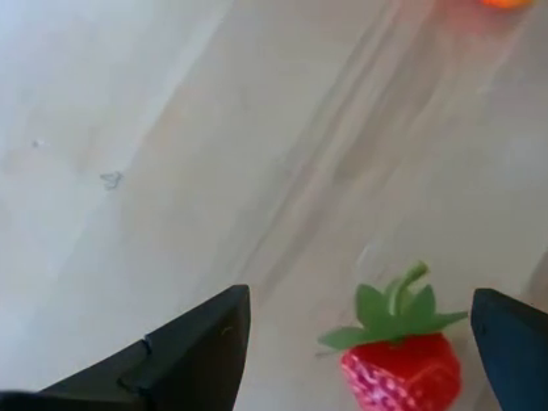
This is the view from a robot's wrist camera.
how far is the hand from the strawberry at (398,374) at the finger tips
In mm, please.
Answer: Distance is 18 mm.
